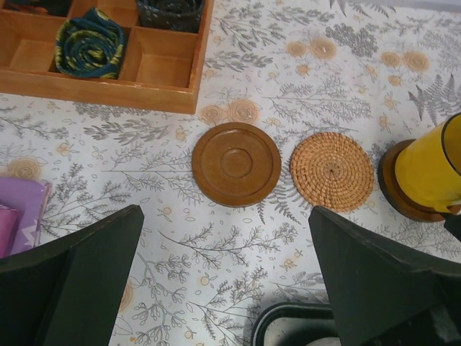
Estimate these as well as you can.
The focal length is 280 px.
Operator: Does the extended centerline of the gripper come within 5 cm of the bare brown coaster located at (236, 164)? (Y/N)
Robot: N.
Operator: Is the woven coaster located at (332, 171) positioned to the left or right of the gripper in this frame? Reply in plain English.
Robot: The woven coaster located at (332, 171)? right.
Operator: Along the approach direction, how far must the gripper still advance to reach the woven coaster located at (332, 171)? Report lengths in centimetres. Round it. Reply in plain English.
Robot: The woven coaster located at (332, 171): 15 cm.
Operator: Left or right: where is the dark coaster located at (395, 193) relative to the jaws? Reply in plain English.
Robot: Right, judging by the image.
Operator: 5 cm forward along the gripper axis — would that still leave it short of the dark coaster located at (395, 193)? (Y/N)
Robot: Y.
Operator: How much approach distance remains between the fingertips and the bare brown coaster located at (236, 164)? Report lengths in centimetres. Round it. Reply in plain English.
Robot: Roughly 15 cm ahead of the tips.
